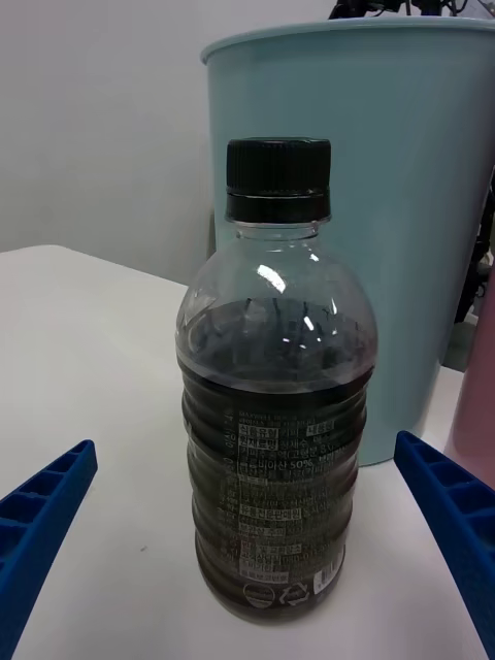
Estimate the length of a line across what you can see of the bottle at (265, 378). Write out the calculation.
Physical size: about 5.8 cm
Endpoints: (184, 378), (368, 378)
Size in the image = 368 - 184 = 184 px
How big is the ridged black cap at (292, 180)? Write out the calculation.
Physical size: about 2.9 cm
Endpoints: (227, 179), (328, 181)
Size in the image = sqrt((328 - 227)^2 + (181 - 179)^2) = 101 px
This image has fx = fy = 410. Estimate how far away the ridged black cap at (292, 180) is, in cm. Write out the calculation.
Distance from the camera = focal length * physical size / size in the image = 410 * 2.9 / 101 = 11.8 cm
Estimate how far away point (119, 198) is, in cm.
141.0
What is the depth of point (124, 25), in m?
1.241
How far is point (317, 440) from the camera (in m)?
0.124
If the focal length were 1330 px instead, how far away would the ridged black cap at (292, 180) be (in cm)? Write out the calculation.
Distance from the camera = focal length * physical size / size in the image = 1330 * 2.9 / 101 = 38.2 cm
